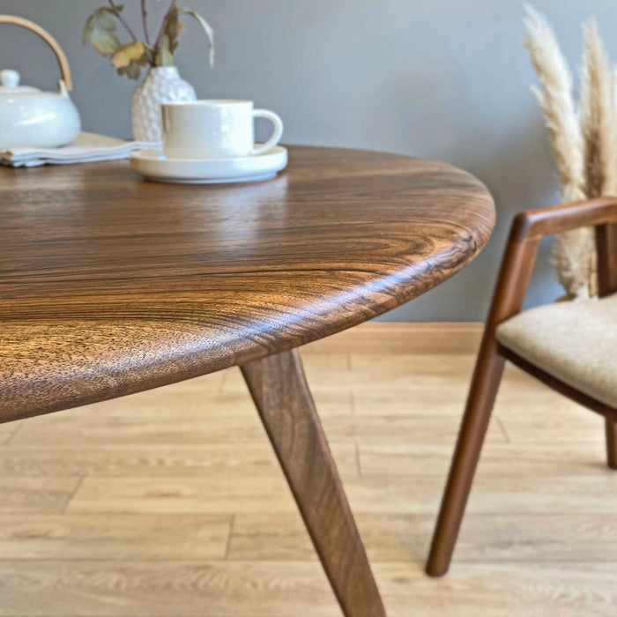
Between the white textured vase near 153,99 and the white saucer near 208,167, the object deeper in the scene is the white textured vase.
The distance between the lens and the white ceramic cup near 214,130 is 35 inches.
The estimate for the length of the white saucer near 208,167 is 6 inches.
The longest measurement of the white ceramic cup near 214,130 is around 4 inches.
